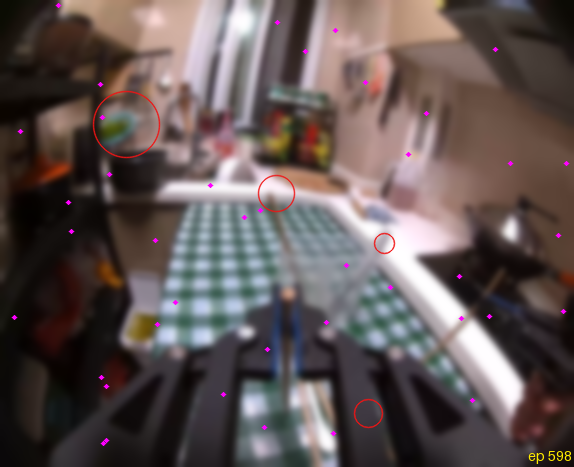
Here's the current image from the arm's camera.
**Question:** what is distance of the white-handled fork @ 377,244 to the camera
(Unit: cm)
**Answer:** Depth: 30 centimeters.

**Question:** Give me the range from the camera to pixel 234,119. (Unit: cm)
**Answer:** About 116 centimeters.

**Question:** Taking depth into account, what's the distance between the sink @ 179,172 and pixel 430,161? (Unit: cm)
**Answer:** Around 113 centimeters.

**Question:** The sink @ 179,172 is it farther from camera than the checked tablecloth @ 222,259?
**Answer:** yes

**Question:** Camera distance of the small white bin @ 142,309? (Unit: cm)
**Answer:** Depth: 78 centimeters.

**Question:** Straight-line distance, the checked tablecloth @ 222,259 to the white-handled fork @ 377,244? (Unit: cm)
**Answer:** That's roughly 32 centimeters.

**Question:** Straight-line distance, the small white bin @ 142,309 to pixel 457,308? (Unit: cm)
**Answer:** Straight line: 111 centimeters.

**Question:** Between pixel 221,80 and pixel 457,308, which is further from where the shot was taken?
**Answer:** pixel 221,80

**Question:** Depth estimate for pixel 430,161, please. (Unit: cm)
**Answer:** Around 80 centimeters.

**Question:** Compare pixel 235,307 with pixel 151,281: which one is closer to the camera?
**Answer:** Pixel 235,307, it seems.

